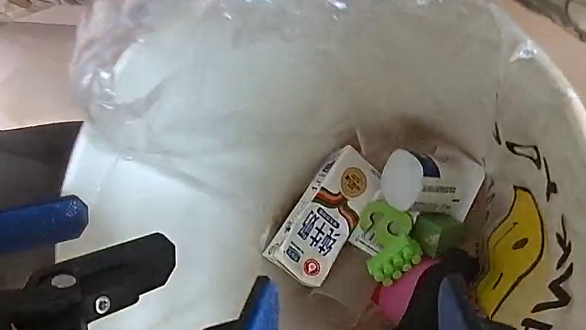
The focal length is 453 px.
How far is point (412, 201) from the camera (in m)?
0.36
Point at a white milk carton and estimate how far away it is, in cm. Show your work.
Pixel: (313, 230)
Endpoints: (288, 273), (367, 160)
Size in pixels = √((367 − 288)² + (273 − 160)²) = 138 px
Real size ≈ 11.7 cm
Distance from the camera = focal length × real size ÷ size in pixels = 453 × 11.7 ÷ 138 = 38.4 cm
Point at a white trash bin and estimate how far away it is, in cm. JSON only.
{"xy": [185, 155], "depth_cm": 24.5}
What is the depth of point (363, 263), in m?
0.37
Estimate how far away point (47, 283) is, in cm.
8.8
